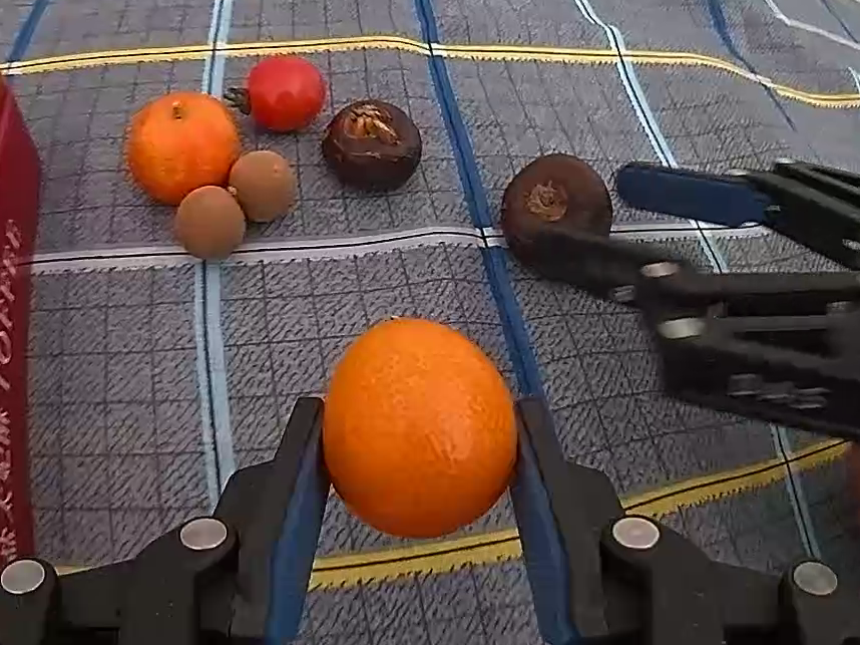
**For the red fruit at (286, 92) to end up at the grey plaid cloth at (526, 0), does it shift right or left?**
right

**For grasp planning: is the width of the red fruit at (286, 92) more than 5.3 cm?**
nope

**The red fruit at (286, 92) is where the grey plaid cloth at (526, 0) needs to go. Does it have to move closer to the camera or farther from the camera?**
closer

